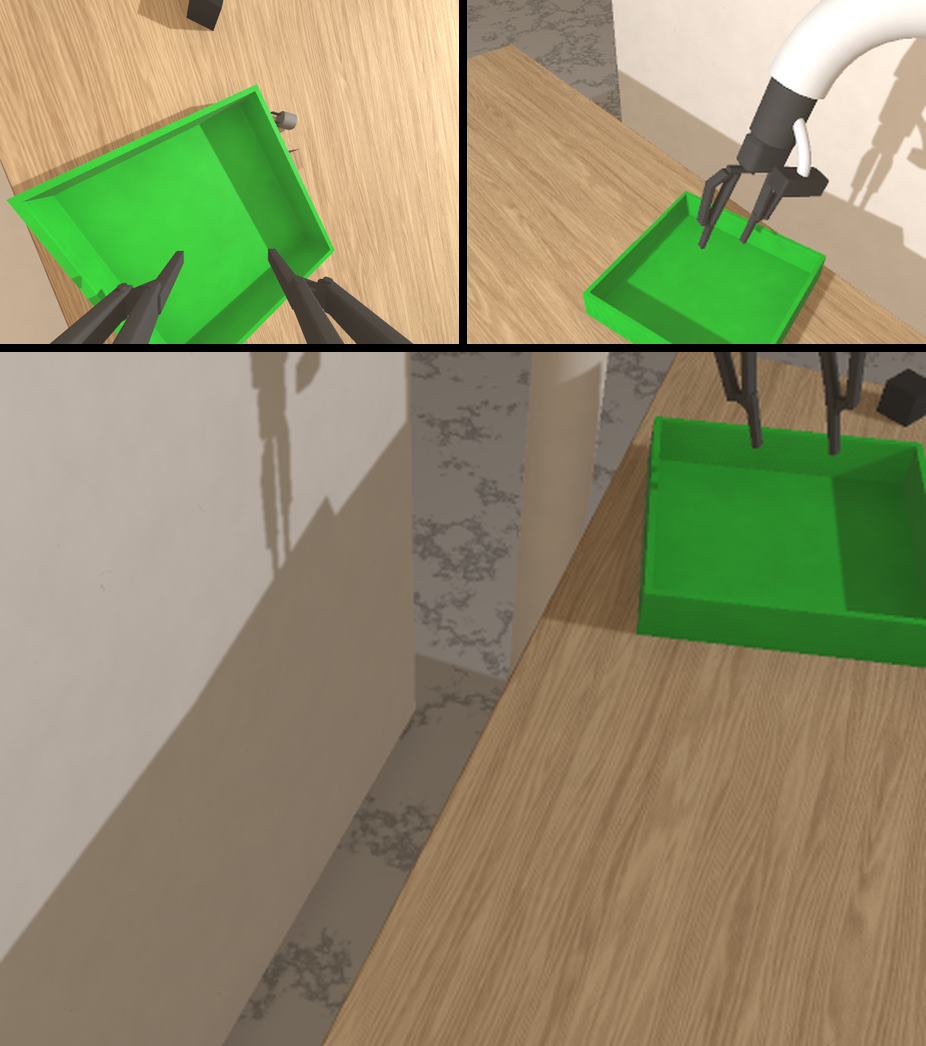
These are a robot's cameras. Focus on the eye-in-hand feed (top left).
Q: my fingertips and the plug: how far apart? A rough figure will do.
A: 8 inches
